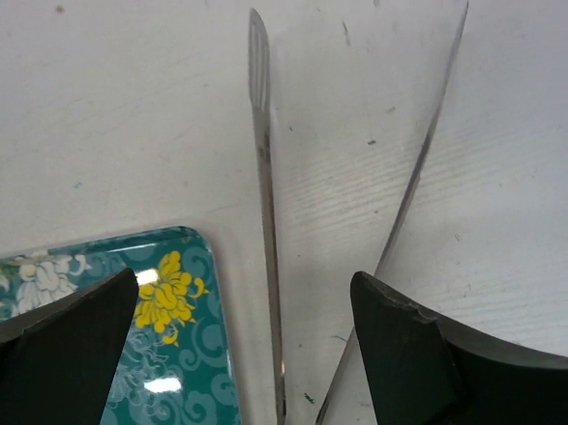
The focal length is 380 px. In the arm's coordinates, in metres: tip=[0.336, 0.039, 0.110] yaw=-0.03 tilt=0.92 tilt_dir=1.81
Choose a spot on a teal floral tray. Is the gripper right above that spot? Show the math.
Teal floral tray: pixel (171, 412)
Going straight down, the gripper lands at: (300, 262)
Gap right in the picture ≈ -0.093 m
Gap up in the picture ≈ -0.113 m
Picture right, in the arm's axes = (cos(yaw), sin(yaw)) = (cos(-0.03), sin(-0.03)) = (1.000, -0.030)
Picture up, in the arm's axes = (-sin(yaw), cos(yaw)) = (0.030, 1.000)
Move = gap right * picture right + gap up * picture up = -0.093 * (1.000, -0.030) + (-0.113) * (0.030, 1.000) = (-0.096, -0.110) m
Target = tip + move = (0.336, 0.039) + (-0.096, -0.110) = (0.240, -0.071) m
Distance to move = sqrt((-0.096)^2 + (-0.110)^2) = 0.146 m
Lined up (within 0.02 m)? 0.146 >= 0.02, so no
